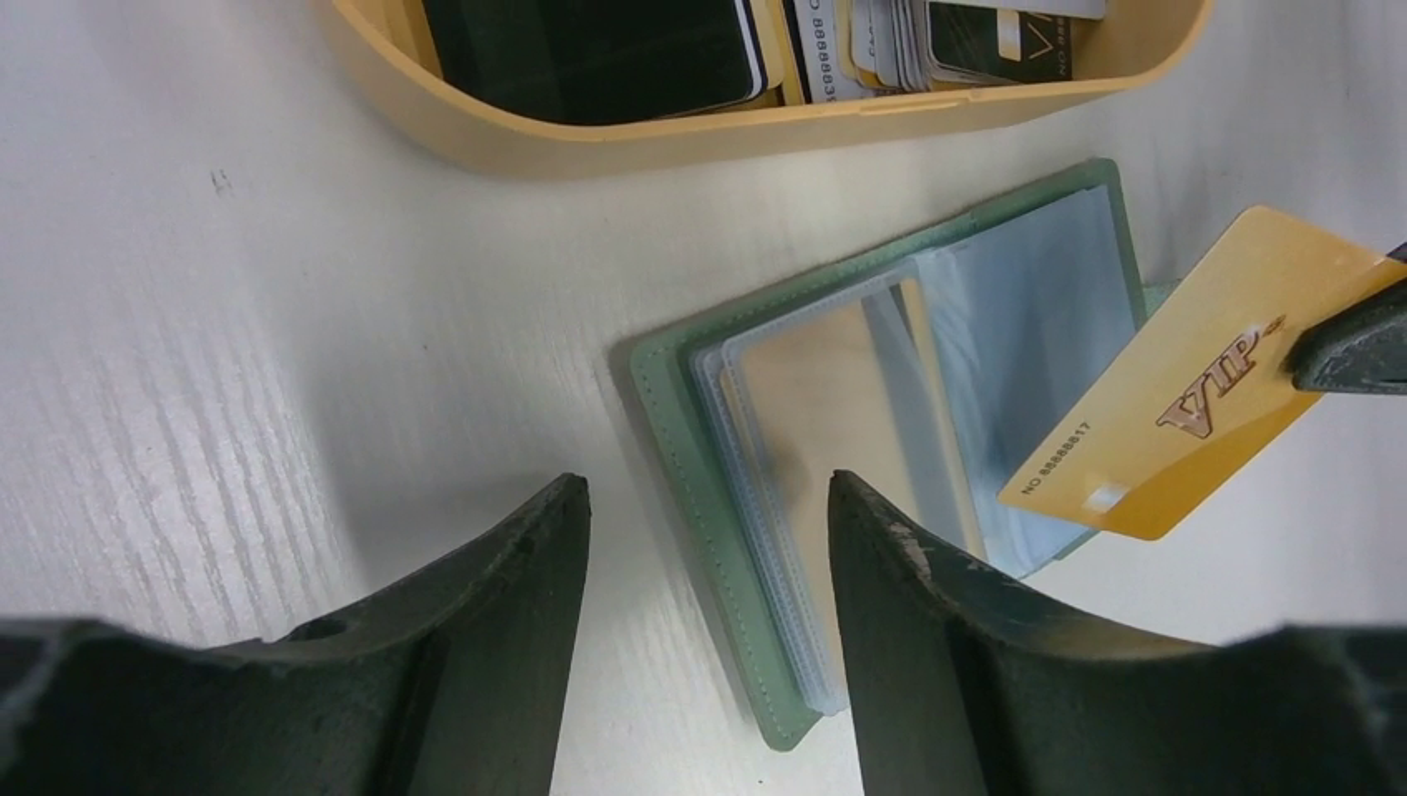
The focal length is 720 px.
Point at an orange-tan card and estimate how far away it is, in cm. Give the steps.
Pixel: (1188, 405)
Edges: (1090, 524), (1338, 239)
Span in the image = √((1338 − 1090)² + (524 − 239)²) = 378 px
Actual span ≈ 8.2 cm
Distance = focal length × actual span ÷ span in the image = 720 × 8.2 ÷ 378 = 15.6 cm
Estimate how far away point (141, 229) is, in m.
0.117
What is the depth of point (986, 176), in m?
0.190
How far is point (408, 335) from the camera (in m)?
0.135
